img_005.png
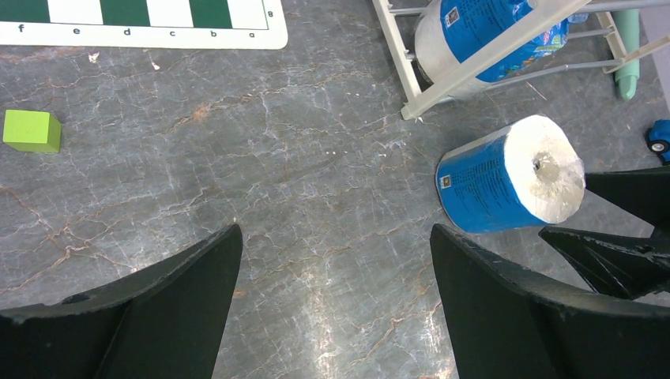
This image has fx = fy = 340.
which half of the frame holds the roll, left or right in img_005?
right
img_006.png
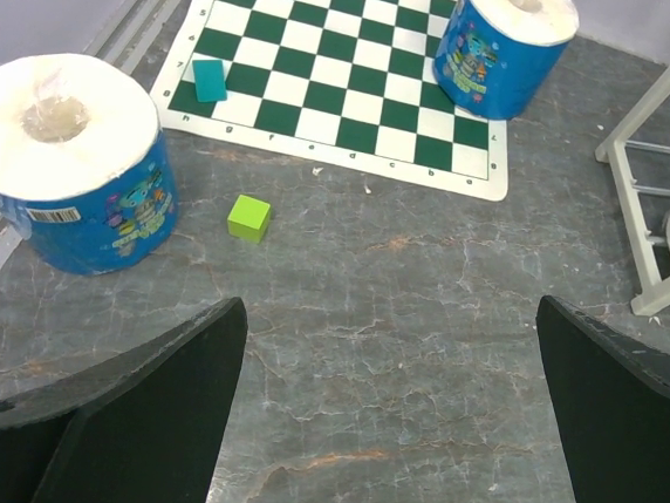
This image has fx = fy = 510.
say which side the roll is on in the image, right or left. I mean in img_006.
left
